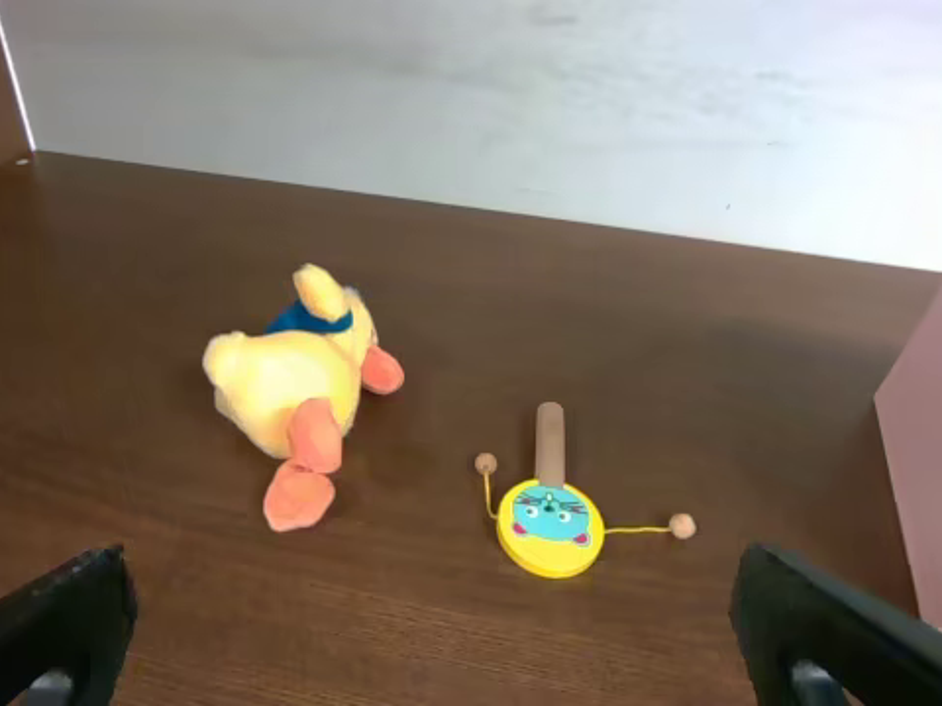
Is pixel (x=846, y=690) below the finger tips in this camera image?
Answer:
yes
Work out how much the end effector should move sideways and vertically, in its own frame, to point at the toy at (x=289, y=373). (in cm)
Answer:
left: 7.1 and down: 7.0
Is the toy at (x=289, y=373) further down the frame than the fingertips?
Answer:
no
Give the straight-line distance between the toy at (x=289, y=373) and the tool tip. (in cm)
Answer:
22.2
